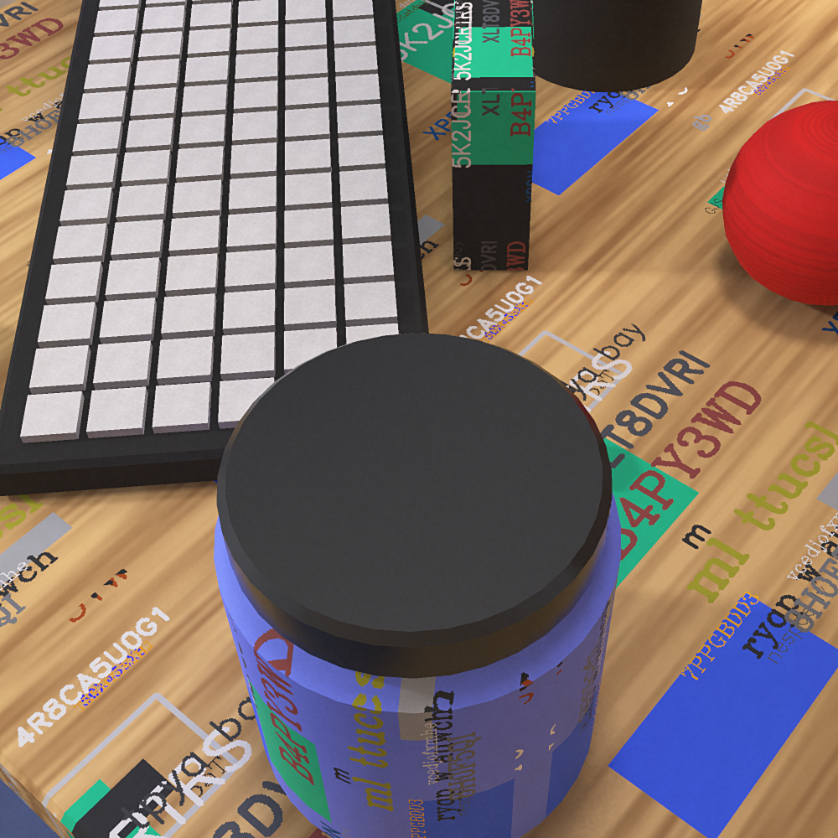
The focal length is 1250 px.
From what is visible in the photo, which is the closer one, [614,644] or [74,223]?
[614,644]

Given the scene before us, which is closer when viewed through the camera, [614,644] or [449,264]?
[614,644]

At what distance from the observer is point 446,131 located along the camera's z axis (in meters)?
0.47

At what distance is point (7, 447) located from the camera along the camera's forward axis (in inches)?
14.21

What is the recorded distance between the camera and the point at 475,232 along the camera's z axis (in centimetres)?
41.0

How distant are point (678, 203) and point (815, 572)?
0.16 m

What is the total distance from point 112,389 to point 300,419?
0.14m

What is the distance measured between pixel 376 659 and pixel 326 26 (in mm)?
341

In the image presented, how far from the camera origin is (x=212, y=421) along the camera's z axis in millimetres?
365

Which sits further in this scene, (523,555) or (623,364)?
(623,364)

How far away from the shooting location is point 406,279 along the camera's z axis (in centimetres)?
40.2

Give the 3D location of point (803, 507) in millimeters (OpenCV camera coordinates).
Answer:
(109, 25, 355)

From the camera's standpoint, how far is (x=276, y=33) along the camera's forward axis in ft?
1.61

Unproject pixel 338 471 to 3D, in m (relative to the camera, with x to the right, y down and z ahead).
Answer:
(-0.016, 0.010, 0.242)

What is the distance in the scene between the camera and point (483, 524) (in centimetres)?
23.3

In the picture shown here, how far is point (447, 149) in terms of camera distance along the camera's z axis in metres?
0.47

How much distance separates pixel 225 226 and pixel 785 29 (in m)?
0.25
